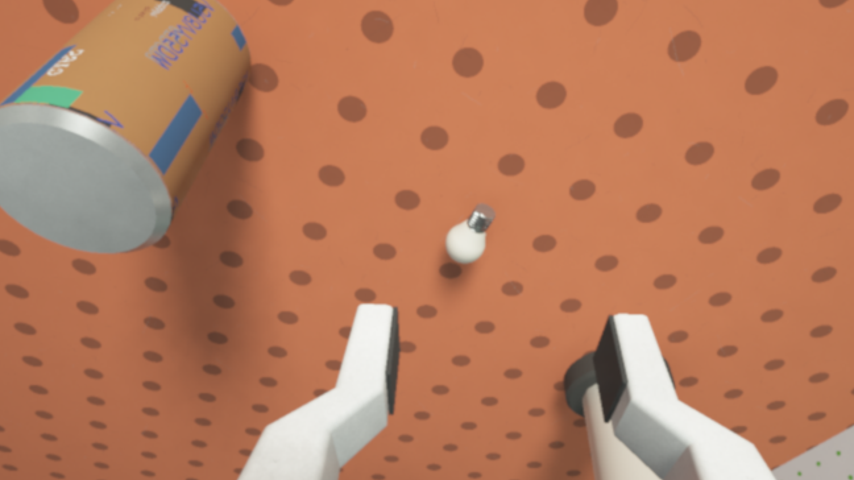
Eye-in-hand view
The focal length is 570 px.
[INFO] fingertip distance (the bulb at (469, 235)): 205 mm
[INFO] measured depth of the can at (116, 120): 192 mm
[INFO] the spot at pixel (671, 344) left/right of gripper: right
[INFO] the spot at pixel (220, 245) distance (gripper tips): 295 mm
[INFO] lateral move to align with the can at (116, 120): 127 mm left
